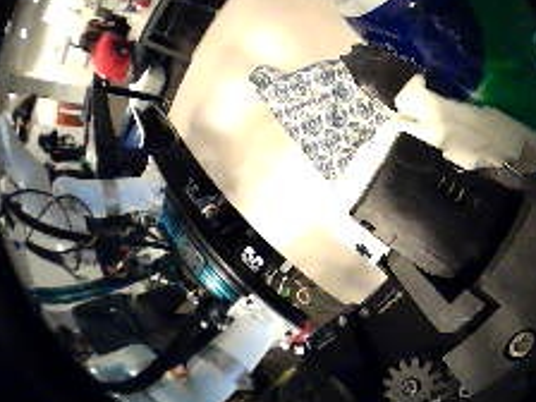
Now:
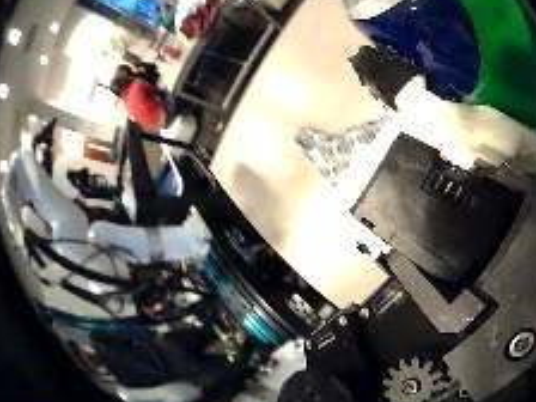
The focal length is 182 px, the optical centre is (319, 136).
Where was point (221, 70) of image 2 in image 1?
[193, 19]
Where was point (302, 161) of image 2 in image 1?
[257, 103]
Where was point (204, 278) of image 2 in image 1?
[163, 232]
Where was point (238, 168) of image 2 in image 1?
[194, 111]
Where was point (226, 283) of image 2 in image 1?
[182, 236]
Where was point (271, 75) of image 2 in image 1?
[235, 14]
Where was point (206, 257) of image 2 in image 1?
[163, 208]
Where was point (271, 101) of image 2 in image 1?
[232, 41]
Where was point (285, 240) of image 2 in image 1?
[239, 187]
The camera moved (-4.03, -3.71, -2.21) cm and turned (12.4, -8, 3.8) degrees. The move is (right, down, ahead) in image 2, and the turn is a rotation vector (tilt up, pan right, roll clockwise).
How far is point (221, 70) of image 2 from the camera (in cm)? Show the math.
Match in image 1: (193, 19)
Lens distortion: too large to triangulate
Estimated depth ~ 194.0 cm
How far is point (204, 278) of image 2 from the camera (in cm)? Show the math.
Match in image 1: (163, 232)
Lens distortion: too large to triangulate
Estimated depth ~ 40.7 cm
